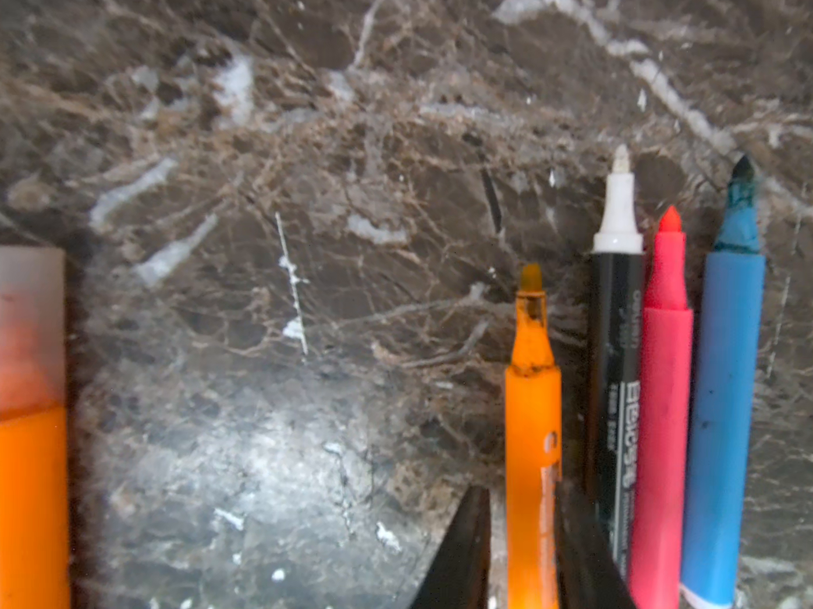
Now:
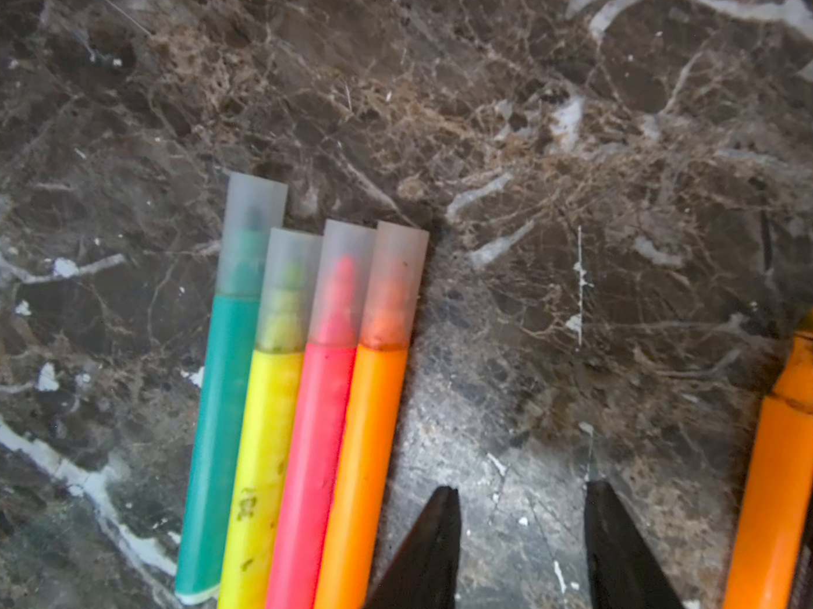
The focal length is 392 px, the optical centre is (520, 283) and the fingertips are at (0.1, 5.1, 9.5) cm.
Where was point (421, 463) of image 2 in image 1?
[125, 546]
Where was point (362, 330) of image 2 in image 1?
out of view
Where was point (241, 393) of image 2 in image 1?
out of view
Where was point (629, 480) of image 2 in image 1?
[394, 492]
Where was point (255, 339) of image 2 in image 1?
out of view
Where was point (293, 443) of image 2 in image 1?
out of view
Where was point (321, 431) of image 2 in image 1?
out of view
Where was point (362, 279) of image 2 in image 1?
out of view
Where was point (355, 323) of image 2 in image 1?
out of view
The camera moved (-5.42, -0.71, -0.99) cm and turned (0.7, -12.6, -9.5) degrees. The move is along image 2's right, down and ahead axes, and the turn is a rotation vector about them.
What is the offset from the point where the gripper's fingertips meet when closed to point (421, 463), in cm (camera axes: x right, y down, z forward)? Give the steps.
In image 1: (125, 546)
Lens distortion: small
Without the rotation = (125, 546) rotated by (-0.7, 12.6, 9.5) degrees = (238, 456)
Disparity in x = 238 − 421 = -183 px
Pixels from centre = 238 − 520 = -282 px
Depth = (focal length × move right − pixels from centre × move ahead) / disparity = (392 × (-5.42) − (-282) × (-0.99)) / (-183) = (-2124.64 − 279.18) / (-183) = -2403.82 / (-183) = 13.1 cm
Right of the camera ≈ -3.3 cm
Down from the camera ≈ 5.6 cm
Offset = (right, down, depth) − fingertips = (-3.3, 5.6, 13.1) − (0.1, 5.1, 9.5) = (-3.4, 0.5, 3.6) cm
Between the fingers? no
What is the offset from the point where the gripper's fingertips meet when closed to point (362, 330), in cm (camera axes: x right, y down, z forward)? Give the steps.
In image 1: out of view, so can't triangulate
Estimated depth ≈ 11.9 cm
Right of the camera = (x − centre x) × depth / focal length = (362 − 520) × 11.9 / 392 = -4.8 cm
Down from the camera = (y − centre y) × depth / focal length = (330 − 283) × 11.9 / 392 = 1.4 cm
Offset = (right, down, depth) − fingertips = (-4.8, 1.4, 11.9) − (0.1, 5.1, 9.5) = (-4.9, -3.7, 2.4) cm
Between the fingers? no
